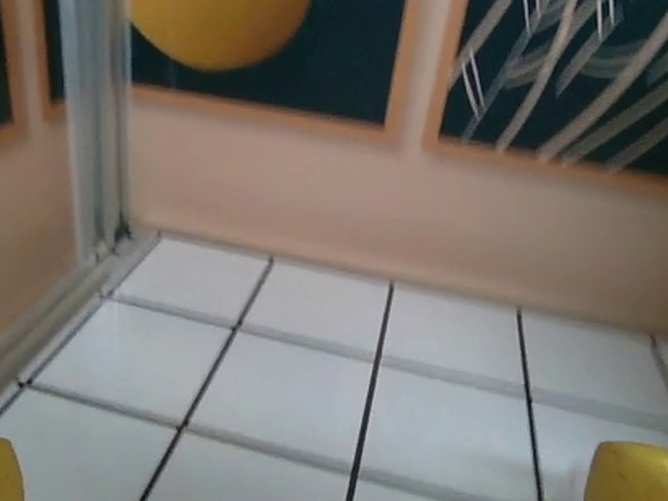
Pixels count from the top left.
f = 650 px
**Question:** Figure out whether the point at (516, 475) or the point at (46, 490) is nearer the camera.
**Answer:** the point at (46, 490)

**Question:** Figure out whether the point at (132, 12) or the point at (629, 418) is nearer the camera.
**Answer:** the point at (629, 418)

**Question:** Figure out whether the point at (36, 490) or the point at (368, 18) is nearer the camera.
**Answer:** the point at (36, 490)

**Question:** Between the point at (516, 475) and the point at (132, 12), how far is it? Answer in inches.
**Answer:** about 17.0 inches

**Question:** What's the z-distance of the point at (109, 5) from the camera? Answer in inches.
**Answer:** about 19.2 inches

